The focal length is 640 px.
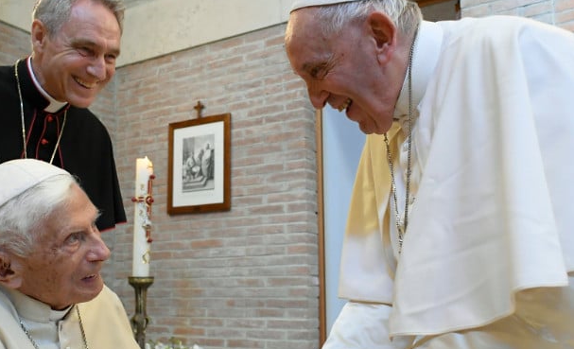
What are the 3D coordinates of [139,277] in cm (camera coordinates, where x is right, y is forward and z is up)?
(-84, 363, -59)

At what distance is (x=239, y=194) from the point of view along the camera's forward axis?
5380 millimetres

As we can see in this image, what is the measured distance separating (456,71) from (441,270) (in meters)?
0.43

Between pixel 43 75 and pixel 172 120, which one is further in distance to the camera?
pixel 172 120

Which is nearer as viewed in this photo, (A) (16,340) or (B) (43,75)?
(A) (16,340)

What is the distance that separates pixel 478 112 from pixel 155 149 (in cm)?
505

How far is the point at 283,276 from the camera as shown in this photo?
501 centimetres

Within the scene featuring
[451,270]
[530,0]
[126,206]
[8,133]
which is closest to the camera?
[451,270]

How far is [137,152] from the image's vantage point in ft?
20.2

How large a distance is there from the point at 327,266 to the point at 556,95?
404 cm

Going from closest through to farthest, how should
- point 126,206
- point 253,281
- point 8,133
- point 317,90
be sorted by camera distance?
point 317,90, point 8,133, point 253,281, point 126,206

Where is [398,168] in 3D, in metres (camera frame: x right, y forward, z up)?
(0.28, 1.60, 0.01)

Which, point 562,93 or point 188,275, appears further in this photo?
point 188,275

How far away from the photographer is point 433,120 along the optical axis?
1392mm

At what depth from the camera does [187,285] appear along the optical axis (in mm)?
5543

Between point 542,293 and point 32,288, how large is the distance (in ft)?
4.14

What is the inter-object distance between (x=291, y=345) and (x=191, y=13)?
315 centimetres

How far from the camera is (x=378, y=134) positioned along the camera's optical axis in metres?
1.69

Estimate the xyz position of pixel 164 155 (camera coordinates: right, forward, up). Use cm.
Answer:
(-114, 594, 17)

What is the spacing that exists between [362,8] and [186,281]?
4.42m

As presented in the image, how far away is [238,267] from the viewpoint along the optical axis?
5275 mm

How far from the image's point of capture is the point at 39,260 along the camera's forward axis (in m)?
1.62

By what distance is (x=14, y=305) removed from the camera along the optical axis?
5.55 feet
